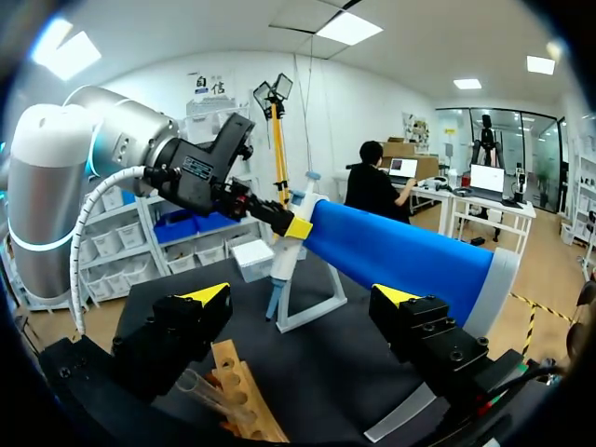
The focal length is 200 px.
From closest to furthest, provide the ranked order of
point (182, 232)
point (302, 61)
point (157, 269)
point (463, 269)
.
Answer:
point (463, 269), point (182, 232), point (157, 269), point (302, 61)

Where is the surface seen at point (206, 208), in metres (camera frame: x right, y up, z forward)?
(-0.094, 0.009, 0.178)

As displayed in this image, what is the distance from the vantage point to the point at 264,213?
18.9cm

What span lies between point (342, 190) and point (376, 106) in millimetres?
1861

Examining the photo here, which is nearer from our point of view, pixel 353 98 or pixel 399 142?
pixel 353 98

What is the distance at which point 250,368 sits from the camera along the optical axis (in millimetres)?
266

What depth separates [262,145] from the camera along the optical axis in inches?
88.00

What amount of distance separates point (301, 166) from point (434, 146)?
4.137 m

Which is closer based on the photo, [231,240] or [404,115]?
[231,240]

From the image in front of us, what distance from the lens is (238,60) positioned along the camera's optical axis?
179.9cm

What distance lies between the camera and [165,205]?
6.086ft

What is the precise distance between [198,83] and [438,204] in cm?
433.8

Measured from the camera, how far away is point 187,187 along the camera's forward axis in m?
0.167

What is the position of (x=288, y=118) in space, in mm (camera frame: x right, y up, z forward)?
(-178, 1268, 2306)

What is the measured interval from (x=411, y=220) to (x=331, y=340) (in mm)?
2896

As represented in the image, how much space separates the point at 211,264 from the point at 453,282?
0.698m

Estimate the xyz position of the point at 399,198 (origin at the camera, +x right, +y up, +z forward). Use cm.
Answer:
(79.6, 15.1, 145.7)

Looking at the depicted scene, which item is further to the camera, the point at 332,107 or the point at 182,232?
the point at 332,107

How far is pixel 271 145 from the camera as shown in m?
2.287

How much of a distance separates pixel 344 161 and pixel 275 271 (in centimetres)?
287.5

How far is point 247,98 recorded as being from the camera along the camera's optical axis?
200.7cm

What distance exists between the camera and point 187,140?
1540 mm

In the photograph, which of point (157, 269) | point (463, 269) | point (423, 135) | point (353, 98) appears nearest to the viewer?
point (463, 269)
